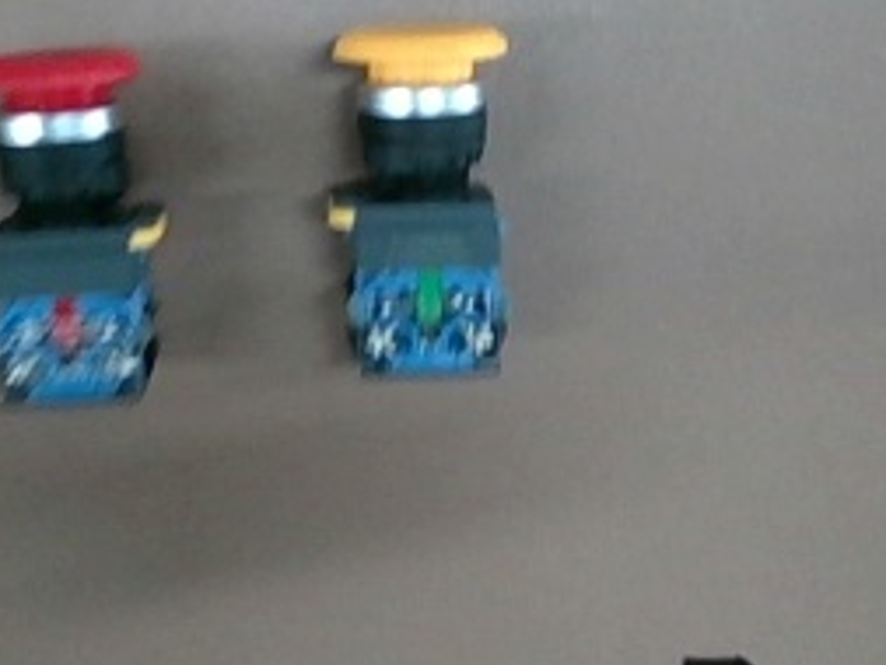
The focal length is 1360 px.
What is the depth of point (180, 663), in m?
0.344
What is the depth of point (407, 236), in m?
0.306
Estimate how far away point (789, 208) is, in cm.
33.8
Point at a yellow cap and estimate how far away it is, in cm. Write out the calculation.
Pixel: (446, 50)
Edge pixels: (334, 59), (505, 50)
Apparent size = sqrt((505 - 334)^2 + (59 - 50)^2) = 171 px
Actual size: about 3.9 cm
Distance = focal length * actual size / apparent size = 1360 * 3.9 / 171 = 31.0 cm
